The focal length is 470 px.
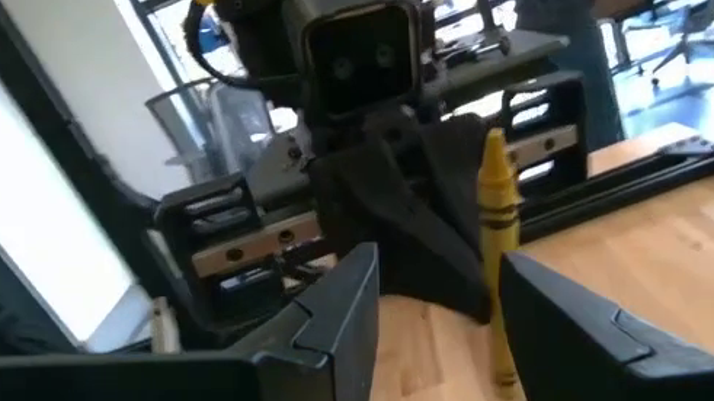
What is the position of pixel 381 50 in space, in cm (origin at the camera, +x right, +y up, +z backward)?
(1.0, 6.1, -18.8)

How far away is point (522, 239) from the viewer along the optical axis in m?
0.601

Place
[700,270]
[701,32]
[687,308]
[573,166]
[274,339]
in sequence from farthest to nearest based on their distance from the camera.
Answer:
[701,32]
[700,270]
[687,308]
[573,166]
[274,339]

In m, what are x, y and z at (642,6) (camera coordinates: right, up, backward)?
(1.281, 0.874, -1.966)

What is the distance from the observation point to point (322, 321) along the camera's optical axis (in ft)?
0.232

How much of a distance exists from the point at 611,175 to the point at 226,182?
59.6 cm

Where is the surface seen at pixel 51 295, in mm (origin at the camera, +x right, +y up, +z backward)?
(-1491, -466, -2492)

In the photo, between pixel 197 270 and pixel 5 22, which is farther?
pixel 5 22

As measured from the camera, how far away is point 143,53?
3.037m

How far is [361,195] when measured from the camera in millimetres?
164

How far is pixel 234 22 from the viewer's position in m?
0.231

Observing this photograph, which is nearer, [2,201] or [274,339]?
[274,339]

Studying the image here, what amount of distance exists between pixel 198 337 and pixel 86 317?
7.869 feet

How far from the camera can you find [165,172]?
3.219m

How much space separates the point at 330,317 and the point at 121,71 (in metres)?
3.378

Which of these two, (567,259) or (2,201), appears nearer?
(567,259)

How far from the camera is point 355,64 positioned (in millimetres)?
189

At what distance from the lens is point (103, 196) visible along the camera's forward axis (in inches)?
22.82

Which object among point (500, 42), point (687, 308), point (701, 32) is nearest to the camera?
point (687, 308)

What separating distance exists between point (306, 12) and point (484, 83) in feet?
2.720

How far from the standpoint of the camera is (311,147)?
0.659 ft

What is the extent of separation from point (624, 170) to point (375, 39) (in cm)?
56.5

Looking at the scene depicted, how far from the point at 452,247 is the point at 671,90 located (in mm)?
3565
